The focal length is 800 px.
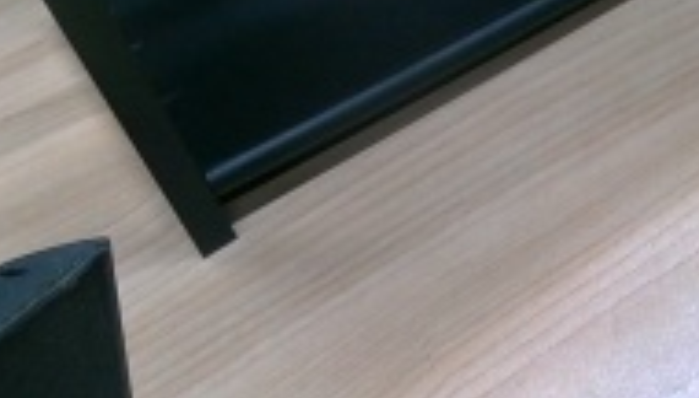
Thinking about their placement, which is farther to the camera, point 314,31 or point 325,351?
point 314,31

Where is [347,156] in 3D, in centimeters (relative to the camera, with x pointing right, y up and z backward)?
(0.0, 1.1, -20.5)

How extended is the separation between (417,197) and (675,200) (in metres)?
0.059

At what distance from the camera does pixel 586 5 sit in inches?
8.54

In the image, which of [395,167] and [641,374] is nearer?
[641,374]

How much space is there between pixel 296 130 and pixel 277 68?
2.8 cm

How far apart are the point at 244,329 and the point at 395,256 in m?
0.037

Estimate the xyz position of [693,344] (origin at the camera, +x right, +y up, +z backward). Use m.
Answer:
(0.065, -0.027, -0.145)

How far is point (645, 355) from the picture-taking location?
0.480 feet

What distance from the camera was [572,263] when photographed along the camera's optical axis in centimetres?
16.5

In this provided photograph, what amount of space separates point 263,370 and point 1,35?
20.4 cm

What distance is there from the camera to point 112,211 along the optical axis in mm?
219

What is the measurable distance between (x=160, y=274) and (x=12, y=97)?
4.44 inches

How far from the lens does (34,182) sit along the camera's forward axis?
0.779ft

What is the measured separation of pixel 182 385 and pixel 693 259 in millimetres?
109

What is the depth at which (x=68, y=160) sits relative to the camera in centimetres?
24.1

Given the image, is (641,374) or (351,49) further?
(351,49)

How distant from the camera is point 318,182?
0.662 ft

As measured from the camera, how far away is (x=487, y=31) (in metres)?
0.207

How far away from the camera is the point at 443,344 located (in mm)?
160

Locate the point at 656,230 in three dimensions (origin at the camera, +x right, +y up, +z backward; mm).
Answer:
(65, -7, -164)
